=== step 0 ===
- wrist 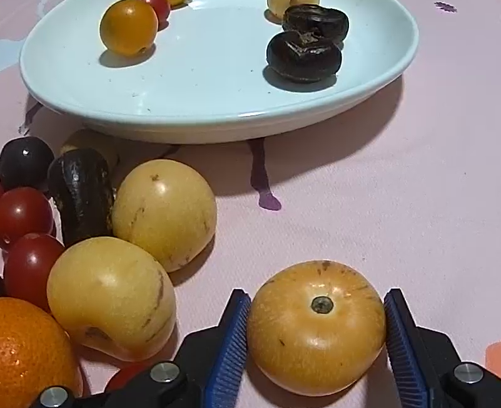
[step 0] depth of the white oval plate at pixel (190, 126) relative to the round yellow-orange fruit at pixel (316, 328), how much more 1.6 in
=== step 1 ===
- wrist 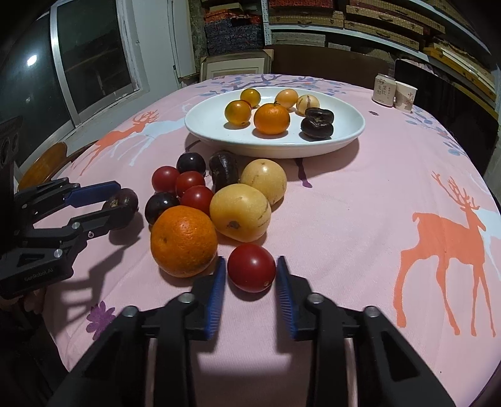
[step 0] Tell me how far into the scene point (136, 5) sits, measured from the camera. 8.2 in
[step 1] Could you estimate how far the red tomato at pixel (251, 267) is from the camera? 4.1 in
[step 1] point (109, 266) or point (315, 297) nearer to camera point (315, 297)
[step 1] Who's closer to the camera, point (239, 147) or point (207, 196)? point (207, 196)
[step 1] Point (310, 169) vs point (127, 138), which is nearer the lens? point (310, 169)
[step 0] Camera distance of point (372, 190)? 6.7 in
